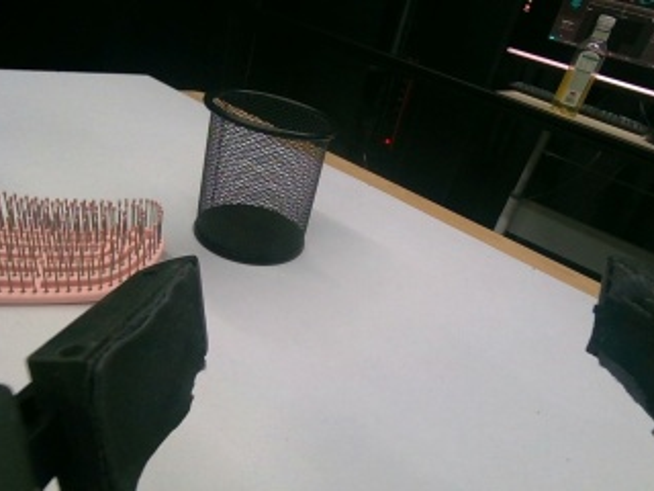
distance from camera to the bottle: 1.084 m
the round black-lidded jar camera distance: No round black-lidded jar in this image
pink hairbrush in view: Yep
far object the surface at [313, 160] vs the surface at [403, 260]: The surface at [403, 260]
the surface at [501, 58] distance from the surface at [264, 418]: 1.619 m
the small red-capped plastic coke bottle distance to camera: No small red-capped plastic coke bottle in view
